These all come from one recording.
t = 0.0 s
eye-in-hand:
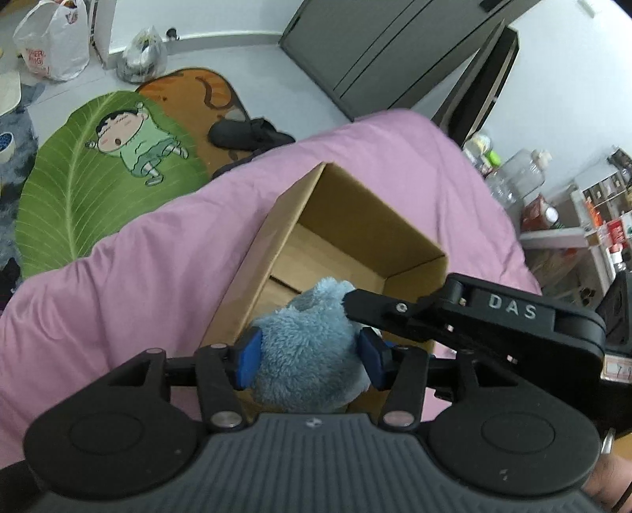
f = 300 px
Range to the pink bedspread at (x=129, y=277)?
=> Maybe 20.3 centimetres.
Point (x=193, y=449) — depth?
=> Maybe 4.7 centimetres.
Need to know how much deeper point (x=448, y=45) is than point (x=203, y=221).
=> Around 56.2 centimetres, I think.
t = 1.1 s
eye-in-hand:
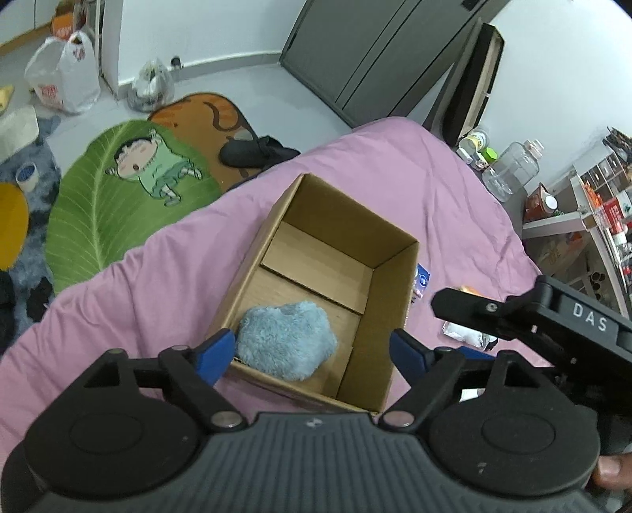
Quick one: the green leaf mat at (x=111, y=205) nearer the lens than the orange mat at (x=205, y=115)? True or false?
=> True.
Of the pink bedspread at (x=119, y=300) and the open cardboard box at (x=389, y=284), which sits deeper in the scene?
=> The open cardboard box, it's more distant.
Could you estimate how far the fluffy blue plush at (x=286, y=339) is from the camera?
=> I'd estimate 23.9 centimetres.
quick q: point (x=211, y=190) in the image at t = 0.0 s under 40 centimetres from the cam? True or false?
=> True.
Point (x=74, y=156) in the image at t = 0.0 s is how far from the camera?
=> I'd say 58.5 centimetres.
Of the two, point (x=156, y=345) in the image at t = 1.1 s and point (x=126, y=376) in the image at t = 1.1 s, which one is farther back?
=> Point (x=156, y=345) in the image at t = 1.1 s is further away.
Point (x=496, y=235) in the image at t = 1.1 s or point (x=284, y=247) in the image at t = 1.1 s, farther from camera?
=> The more distant is point (x=496, y=235) in the image at t = 1.1 s.
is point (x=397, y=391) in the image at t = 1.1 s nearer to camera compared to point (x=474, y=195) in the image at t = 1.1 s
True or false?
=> True.
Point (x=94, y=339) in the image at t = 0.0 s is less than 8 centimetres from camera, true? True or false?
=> False.
